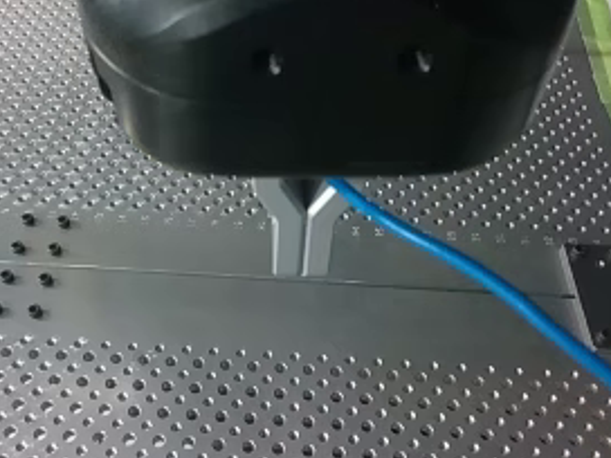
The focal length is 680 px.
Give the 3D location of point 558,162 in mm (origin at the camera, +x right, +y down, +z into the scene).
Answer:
(231, -61, 653)

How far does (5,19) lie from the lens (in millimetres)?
745

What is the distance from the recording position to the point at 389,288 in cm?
54.5

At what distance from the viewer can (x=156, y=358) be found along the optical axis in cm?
48.8

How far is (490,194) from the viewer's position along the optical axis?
620mm

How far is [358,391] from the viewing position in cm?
48.6

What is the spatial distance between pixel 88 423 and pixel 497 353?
0.973 ft

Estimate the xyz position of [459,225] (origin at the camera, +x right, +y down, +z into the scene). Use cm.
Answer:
(13.0, -0.3, 59.4)

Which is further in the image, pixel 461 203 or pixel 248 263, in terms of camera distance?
pixel 461 203

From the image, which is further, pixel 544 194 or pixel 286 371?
pixel 544 194

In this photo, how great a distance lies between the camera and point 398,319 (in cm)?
52.7

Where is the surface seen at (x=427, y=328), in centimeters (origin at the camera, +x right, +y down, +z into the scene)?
(9.2, 7.6, 52.4)

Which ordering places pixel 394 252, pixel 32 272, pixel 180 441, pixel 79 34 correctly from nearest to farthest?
1. pixel 180 441
2. pixel 32 272
3. pixel 394 252
4. pixel 79 34

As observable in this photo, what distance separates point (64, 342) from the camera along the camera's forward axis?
19.27 inches

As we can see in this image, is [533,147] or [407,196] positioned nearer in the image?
[407,196]

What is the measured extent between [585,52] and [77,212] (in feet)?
1.840

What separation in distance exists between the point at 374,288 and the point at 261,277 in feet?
0.292

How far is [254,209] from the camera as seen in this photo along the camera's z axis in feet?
1.929

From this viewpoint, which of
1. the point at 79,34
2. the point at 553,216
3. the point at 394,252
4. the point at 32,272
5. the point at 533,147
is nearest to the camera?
the point at 32,272

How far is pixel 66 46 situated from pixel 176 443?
467 millimetres

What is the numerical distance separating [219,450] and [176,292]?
0.431 feet

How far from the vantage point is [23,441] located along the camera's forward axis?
43.9 centimetres

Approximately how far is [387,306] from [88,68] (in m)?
0.402
